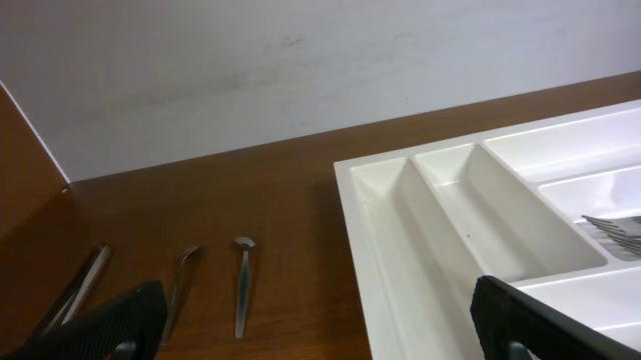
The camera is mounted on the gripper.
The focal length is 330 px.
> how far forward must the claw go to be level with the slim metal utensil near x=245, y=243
Approximately 24.5 cm
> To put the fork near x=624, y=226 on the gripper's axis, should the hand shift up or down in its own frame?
Down
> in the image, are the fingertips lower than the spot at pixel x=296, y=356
No
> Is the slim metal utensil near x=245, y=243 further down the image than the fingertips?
No
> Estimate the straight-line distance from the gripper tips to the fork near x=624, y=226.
Approximately 35.1 cm
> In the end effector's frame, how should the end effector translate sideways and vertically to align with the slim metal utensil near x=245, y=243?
Left 9.1 cm, then down 16.6 cm
